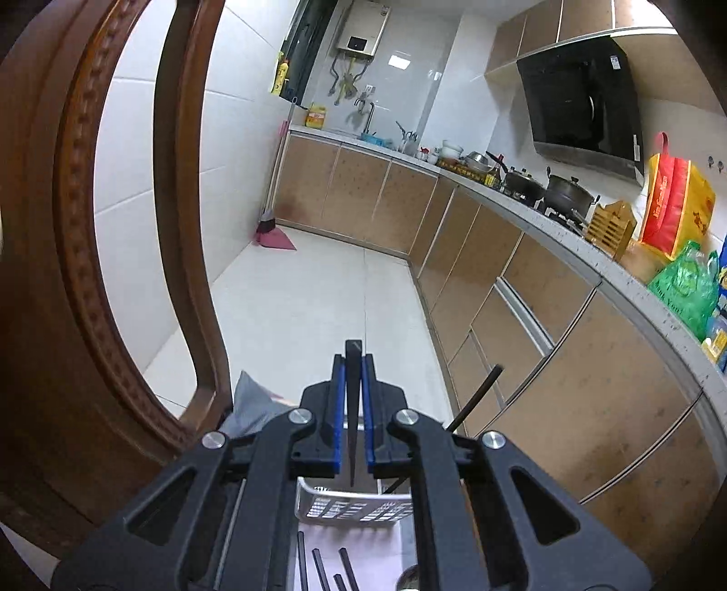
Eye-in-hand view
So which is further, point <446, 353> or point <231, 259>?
point <231, 259>
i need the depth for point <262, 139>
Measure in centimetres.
129 cm
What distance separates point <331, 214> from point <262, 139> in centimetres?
89 cm
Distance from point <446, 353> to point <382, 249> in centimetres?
120 cm
